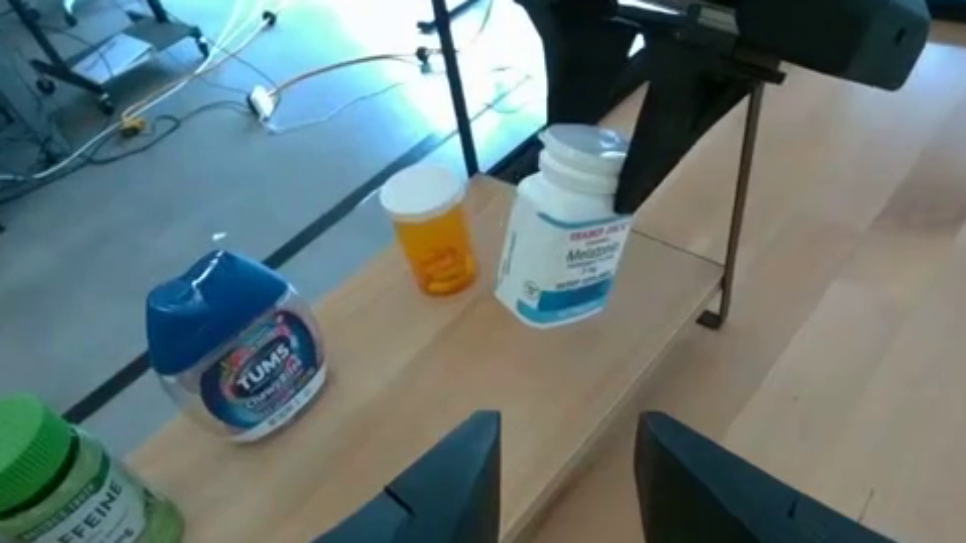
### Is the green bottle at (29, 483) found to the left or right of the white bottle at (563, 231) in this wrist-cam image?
Left

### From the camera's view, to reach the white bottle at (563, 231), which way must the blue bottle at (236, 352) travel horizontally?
Right

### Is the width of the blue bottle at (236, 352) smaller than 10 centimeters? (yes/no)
Yes

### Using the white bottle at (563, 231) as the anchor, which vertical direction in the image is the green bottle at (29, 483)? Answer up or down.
Down

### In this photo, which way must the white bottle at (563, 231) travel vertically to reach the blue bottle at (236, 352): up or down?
Down

